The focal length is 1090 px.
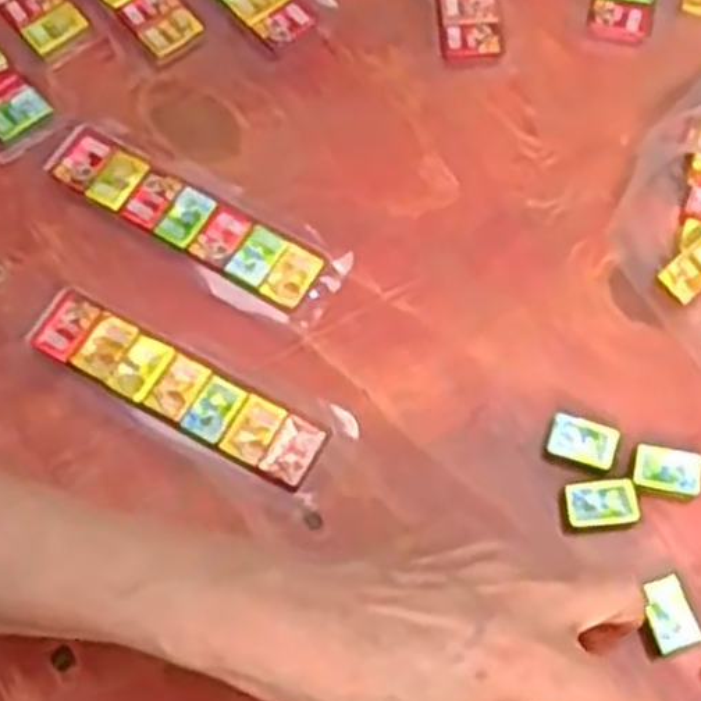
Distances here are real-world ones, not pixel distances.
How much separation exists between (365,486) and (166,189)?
0.150m

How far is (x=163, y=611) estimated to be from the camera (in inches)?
12.84

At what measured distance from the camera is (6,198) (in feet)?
1.503

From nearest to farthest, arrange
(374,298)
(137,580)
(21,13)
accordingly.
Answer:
(137,580) < (374,298) < (21,13)

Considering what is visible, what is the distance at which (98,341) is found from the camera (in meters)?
0.426

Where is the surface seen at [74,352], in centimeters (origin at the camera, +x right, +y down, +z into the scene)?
(-10.7, 0.1, 42.5)

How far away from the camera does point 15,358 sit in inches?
16.85

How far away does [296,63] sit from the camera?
48.6 centimetres

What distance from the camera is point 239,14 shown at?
0.493 meters

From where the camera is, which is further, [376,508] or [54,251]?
[54,251]

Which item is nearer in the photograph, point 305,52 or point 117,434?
point 117,434

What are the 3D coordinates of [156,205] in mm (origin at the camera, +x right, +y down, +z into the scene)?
(-80, -60, 451)

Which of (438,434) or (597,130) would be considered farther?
(597,130)

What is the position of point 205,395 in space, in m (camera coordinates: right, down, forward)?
(-0.056, 0.017, 0.417)

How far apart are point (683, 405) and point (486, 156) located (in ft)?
0.441

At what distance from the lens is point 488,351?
17.17 inches

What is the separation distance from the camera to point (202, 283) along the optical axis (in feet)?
1.443

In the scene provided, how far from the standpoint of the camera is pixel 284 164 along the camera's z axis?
0.463m

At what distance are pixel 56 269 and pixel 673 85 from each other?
27.8cm

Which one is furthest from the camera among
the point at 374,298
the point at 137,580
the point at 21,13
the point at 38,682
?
the point at 21,13

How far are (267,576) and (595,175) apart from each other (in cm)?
23.2

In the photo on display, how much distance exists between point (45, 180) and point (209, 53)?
0.094m

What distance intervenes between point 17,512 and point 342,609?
0.339ft
